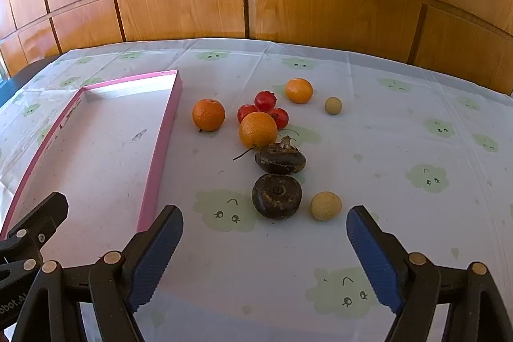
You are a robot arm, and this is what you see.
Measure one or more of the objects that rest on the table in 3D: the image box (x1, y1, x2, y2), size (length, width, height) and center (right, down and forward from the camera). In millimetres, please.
1. dark brown water chestnut: [252, 174, 302, 219]; [41, 38, 25]; [18, 26, 211] mm
2. dark brown water chestnut: [255, 136, 306, 175]; [41, 33, 29]; [23, -6, 234] mm

